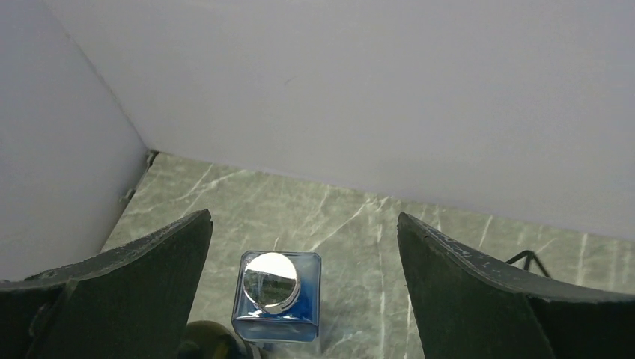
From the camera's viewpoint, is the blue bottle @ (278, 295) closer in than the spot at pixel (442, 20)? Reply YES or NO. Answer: YES
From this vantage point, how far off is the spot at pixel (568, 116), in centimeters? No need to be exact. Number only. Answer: 36
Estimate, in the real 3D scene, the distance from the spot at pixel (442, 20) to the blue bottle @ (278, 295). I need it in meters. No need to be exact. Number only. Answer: 0.29
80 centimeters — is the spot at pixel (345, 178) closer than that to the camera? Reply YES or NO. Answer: YES
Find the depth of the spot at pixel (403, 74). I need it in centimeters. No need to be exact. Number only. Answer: 37
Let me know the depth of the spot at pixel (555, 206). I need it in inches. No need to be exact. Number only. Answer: 20
